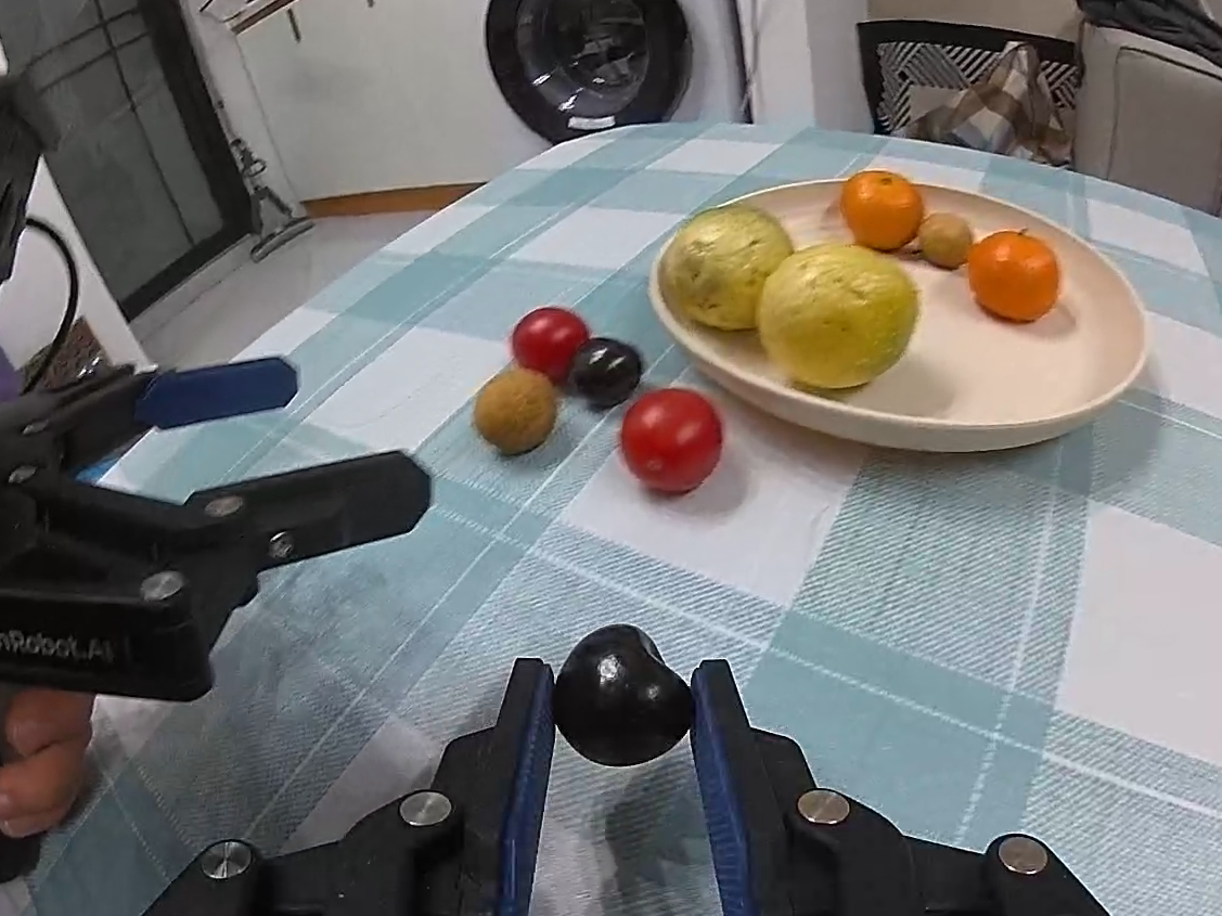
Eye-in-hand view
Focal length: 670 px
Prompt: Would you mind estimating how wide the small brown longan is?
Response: 1.1 inches

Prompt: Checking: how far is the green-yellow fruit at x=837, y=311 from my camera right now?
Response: 7.1 inches

